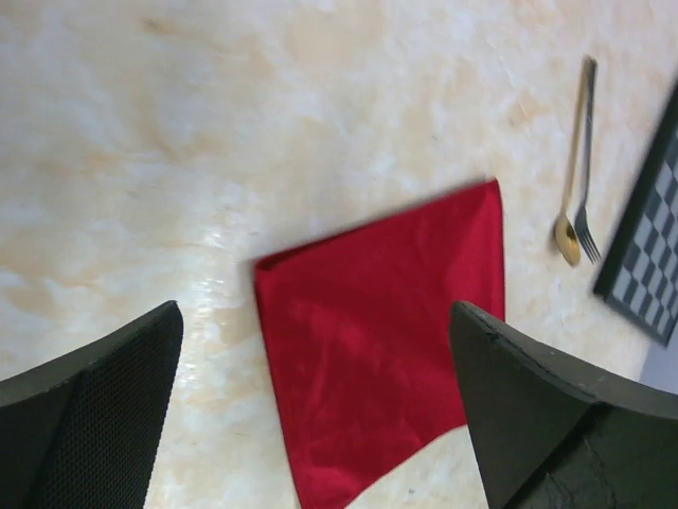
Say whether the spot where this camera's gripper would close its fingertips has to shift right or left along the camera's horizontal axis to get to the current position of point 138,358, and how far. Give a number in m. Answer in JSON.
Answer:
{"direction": "left", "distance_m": 0.041}

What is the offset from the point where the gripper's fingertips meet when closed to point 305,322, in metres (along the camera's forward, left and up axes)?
(0.166, 0.016, -0.028)

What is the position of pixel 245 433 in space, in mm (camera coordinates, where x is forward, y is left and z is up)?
(307, 64, -121)

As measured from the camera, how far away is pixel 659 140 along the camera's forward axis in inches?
23.24

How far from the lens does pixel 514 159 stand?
0.425 m

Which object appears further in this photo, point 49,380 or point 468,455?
point 468,455

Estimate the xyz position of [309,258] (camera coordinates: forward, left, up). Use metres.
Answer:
(0.305, 0.020, -0.002)

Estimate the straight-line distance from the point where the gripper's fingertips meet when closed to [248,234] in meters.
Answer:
0.138

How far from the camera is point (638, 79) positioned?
542mm

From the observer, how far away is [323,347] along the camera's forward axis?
0.331 metres

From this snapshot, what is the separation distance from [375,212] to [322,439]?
17.8cm

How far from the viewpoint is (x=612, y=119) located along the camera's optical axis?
0.526m

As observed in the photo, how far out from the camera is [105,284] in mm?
229

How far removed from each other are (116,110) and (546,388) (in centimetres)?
21.5

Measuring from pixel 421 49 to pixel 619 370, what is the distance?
0.640m

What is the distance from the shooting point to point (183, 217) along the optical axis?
0.247m

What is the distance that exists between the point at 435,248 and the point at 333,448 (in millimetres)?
179

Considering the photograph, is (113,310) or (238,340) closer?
(113,310)

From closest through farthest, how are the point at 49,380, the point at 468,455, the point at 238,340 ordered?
1. the point at 49,380
2. the point at 238,340
3. the point at 468,455

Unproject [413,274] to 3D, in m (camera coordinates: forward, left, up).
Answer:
(0.371, -0.059, -0.016)

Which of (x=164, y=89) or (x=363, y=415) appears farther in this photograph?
(x=363, y=415)

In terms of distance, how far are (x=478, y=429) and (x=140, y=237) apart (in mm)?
189

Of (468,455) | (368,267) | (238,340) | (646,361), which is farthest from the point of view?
(646,361)

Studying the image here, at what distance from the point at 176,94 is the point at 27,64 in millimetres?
66

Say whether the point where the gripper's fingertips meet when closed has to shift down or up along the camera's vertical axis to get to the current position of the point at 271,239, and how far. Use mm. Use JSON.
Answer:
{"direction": "up", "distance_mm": 29}

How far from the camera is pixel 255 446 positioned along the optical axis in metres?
0.316

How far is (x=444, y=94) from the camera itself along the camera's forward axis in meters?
0.351
